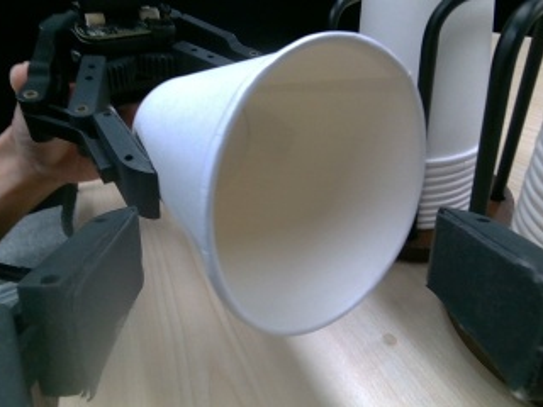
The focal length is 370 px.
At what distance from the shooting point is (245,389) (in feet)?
0.53

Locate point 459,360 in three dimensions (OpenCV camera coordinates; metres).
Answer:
(0.079, 0.066, 0.159)

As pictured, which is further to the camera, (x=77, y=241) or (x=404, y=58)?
(x=404, y=58)

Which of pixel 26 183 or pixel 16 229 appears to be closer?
pixel 26 183

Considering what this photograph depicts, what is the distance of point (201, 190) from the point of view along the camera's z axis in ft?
0.24

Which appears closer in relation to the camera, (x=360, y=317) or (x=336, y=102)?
(x=336, y=102)

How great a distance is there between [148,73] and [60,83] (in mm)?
45

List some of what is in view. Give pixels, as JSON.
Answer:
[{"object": "cup", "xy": [301, 170]}]

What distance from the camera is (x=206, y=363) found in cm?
17.2

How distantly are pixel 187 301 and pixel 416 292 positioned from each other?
122 mm

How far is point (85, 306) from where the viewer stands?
6.1cm

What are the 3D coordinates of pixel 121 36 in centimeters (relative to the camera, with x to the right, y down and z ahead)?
(-7.1, -8.0, 17.1)

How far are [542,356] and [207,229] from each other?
0.206ft

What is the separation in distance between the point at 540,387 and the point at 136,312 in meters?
0.18

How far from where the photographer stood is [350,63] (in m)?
0.10

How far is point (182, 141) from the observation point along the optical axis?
0.305ft

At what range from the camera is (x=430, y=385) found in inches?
5.99

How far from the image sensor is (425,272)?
201 millimetres
